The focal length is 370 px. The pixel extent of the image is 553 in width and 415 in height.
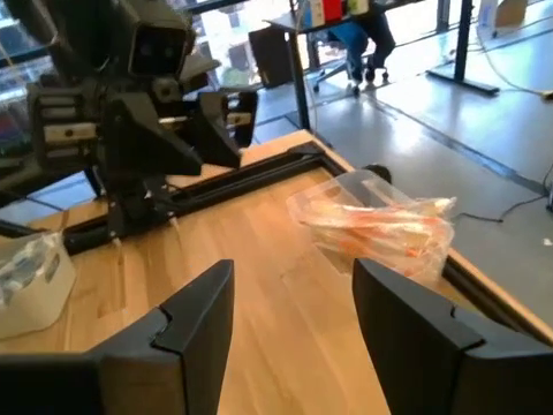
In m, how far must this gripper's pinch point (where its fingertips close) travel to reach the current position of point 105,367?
0.08

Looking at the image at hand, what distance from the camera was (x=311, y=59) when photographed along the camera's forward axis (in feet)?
11.72

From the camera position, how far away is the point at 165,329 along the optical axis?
6.4 cm

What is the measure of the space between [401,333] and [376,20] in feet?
10.18

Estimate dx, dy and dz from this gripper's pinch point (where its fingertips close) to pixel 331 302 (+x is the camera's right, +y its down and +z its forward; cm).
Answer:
(6.3, 10.4, 37.2)

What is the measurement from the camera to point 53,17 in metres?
0.29

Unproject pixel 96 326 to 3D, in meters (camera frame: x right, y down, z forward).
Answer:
(-0.254, 0.168, 0.515)

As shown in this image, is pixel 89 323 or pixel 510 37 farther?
pixel 510 37

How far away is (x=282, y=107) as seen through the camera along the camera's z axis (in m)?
3.27

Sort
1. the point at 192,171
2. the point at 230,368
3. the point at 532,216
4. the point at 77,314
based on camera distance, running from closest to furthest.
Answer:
the point at 192,171
the point at 230,368
the point at 77,314
the point at 532,216

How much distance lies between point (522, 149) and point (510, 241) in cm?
82.7

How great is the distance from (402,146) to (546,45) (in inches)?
81.65

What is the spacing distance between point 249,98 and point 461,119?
265.7 centimetres

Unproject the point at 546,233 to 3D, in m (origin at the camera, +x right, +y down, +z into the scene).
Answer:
(1.170, 0.113, 1.644)

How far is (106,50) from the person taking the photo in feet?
1.00

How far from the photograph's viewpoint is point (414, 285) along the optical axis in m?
0.09

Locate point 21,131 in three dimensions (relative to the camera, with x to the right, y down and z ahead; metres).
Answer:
(-0.710, -0.210, 1.004)

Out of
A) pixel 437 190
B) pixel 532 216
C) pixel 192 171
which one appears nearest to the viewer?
pixel 192 171

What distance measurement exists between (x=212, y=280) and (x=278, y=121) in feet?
10.12

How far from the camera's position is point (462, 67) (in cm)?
303.6

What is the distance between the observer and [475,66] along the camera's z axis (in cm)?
328.1

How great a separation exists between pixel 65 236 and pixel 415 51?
3917mm

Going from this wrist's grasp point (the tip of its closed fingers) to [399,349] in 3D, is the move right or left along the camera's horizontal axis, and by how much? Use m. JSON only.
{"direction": "right", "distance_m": 0.019}

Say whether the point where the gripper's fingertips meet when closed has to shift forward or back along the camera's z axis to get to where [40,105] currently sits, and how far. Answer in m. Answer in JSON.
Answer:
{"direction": "forward", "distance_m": 0.125}

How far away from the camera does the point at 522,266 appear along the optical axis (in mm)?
1523

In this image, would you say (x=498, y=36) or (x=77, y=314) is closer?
(x=77, y=314)

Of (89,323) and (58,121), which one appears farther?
(89,323)
